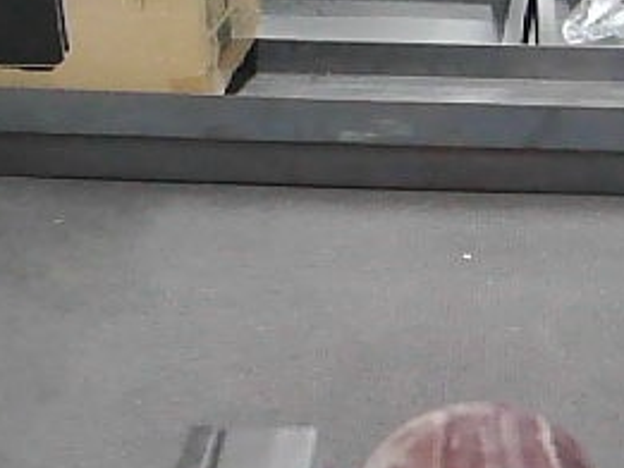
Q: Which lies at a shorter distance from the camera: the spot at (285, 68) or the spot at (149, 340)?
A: The spot at (149, 340)
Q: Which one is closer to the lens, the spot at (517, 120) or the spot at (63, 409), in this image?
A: The spot at (63, 409)
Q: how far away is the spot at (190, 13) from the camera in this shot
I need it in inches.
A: 37.0 inches
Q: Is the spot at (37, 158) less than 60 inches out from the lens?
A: Yep
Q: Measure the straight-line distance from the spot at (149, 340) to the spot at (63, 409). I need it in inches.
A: 3.1 inches
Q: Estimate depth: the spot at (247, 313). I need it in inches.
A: 30.5 inches
